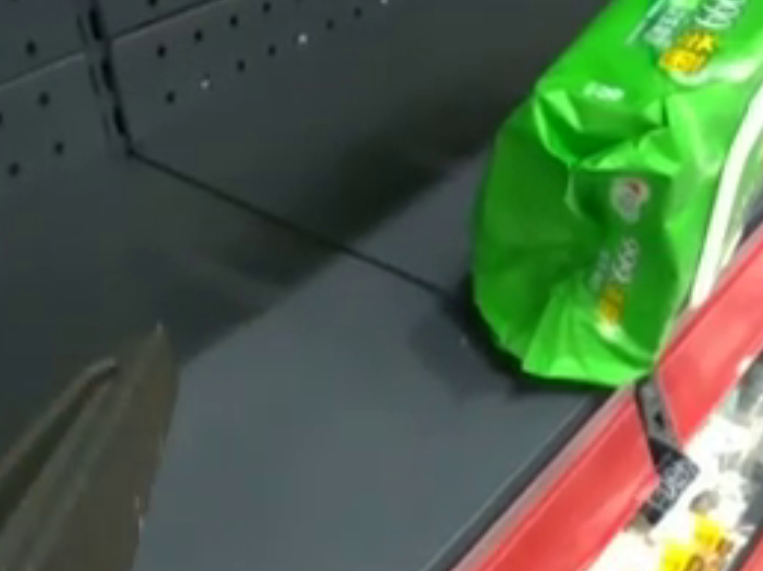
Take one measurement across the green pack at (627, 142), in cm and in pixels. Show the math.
True span ≈ 6.9 cm
Endpoints: (524, 99), (721, 181)
Apparent span = √((721 - 524)² + (181 - 99)²) = 213 px
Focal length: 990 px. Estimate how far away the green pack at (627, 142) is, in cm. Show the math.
Distance = focal length × true span / apparent span = 990 × 6.9 / 213 = 32.1 cm
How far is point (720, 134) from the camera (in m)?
0.32
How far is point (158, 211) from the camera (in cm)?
46.9
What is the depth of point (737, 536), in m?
0.80
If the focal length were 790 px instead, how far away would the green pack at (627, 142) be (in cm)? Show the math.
Distance = focal length × true span / apparent span = 790 × 6.9 / 213 = 25.6 cm
